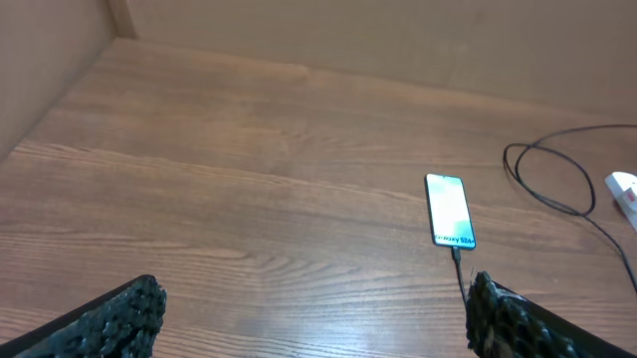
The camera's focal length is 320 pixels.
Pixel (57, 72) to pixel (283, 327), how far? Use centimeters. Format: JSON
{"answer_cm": 69.8}

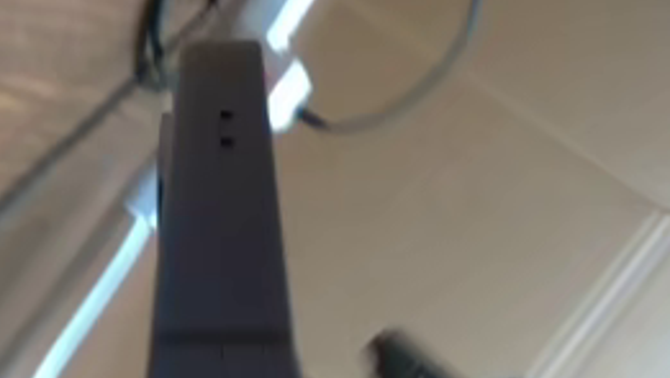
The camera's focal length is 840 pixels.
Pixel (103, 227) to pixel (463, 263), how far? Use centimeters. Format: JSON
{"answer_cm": 53.9}

